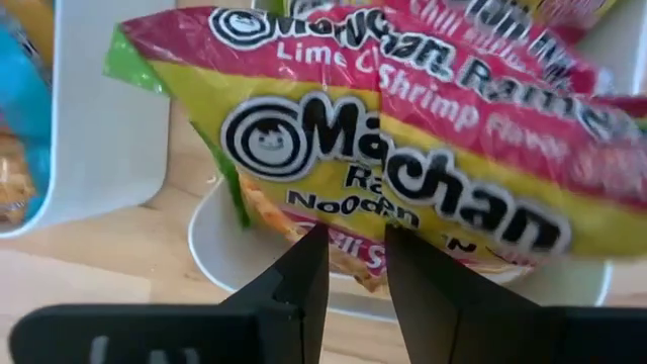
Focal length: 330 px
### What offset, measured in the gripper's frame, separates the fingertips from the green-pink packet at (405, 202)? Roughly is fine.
The green-pink packet at (405, 202) is 1 centimetre to the right, 2 centimetres up and 2 centimetres back.

